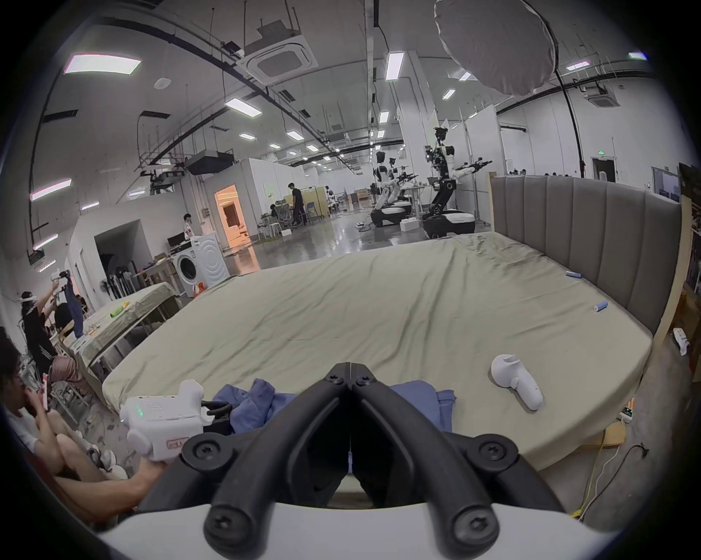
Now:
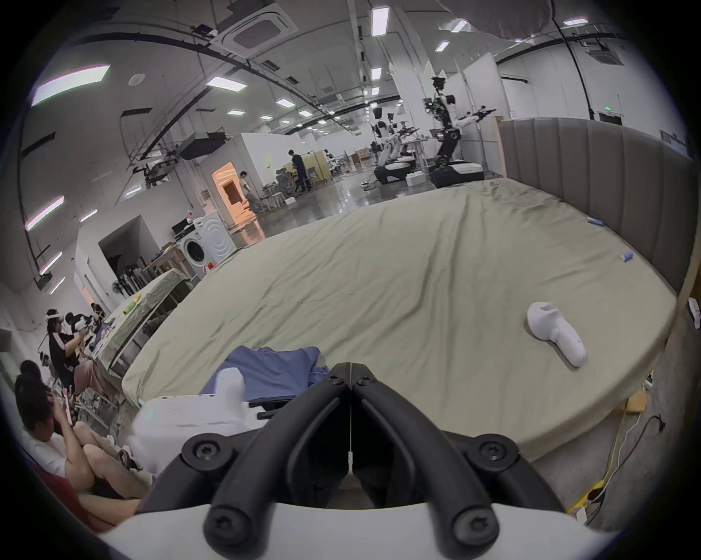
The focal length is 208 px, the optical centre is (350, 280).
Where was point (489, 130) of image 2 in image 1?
[483, 180]
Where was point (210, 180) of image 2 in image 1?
[212, 199]
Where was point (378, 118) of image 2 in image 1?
[380, 162]
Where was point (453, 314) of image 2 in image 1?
[425, 363]
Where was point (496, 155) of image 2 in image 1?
[487, 206]
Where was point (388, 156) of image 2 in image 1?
[385, 200]
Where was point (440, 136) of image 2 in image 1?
[437, 185]
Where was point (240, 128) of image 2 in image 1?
[248, 153]
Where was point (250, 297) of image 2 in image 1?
[241, 327]
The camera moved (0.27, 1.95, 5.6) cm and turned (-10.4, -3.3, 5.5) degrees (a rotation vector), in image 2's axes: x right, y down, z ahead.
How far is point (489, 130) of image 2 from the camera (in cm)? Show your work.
Match in image 1: (483, 180)
Lens distortion: too large to triangulate
Estimated depth ≈ 201.1 cm
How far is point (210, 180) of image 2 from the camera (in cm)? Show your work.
Match in image 1: (212, 199)
Lens distortion: too large to triangulate
Estimated depth ≈ 621.9 cm
